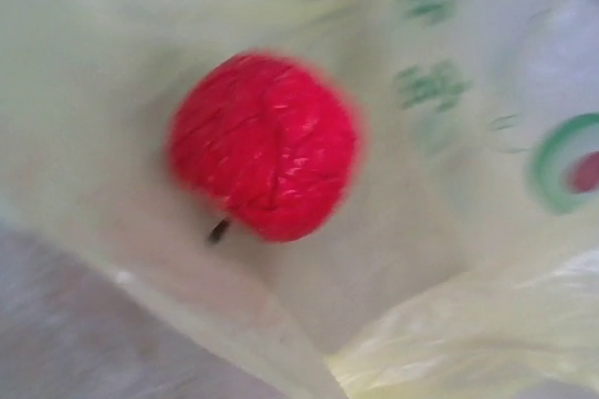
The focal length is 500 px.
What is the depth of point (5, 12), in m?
0.170
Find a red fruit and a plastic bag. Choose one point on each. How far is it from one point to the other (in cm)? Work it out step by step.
Red fruit: pixel (263, 144), depth: about 16.1 cm
Plastic bag: pixel (567, 349), depth: about 31.9 cm
Difference across the image: about 18.6 cm
Depth difference = 31.9 - 16.1 = 15.8 cm
Total distance = sqrt(difference across the image^2 + depth difference^2) = sqrt(18.6^2 + 15.8^2) = 24.4 cm
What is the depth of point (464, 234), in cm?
31.2
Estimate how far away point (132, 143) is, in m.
0.189
